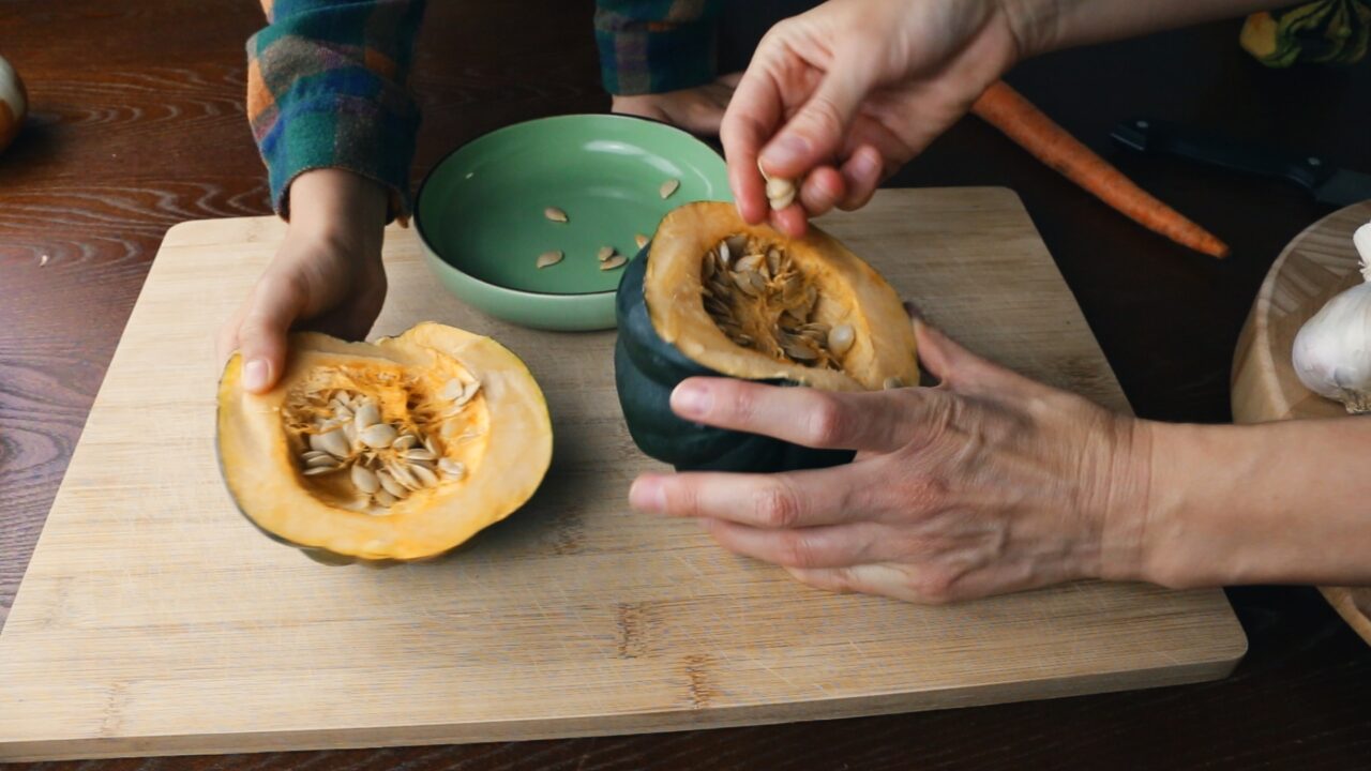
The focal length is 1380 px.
What's the depth of the carrot in this frame? Give it in cm.
66.9

Report the longest visible dimension of the halved acorn squash at pixel (386, 444). Give it in cm.
11.7

how far away is the green ceramic bowl at pixel (568, 179) from the camera in this shot
Give it in cm.
63.1

